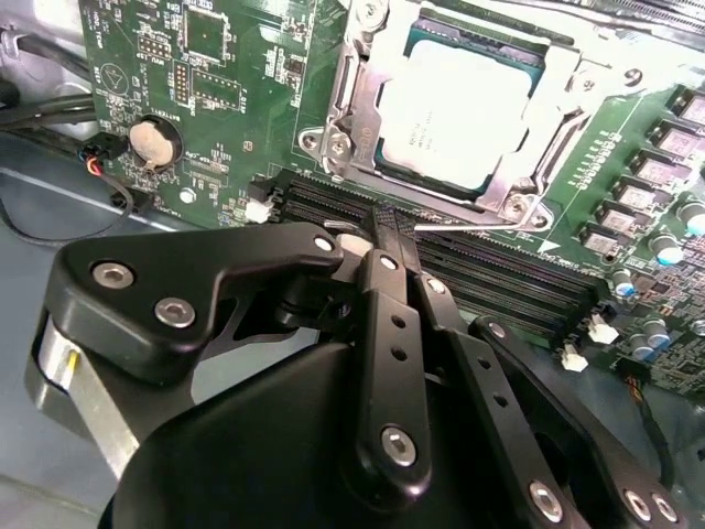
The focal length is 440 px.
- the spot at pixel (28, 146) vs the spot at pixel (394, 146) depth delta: 2.8 inches
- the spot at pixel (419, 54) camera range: 5.3 inches
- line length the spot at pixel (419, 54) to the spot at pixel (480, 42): 0.7 inches
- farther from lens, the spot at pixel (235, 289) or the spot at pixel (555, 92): The spot at pixel (555, 92)
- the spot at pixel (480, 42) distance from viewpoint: 5.2 inches
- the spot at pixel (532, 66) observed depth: 5.2 inches
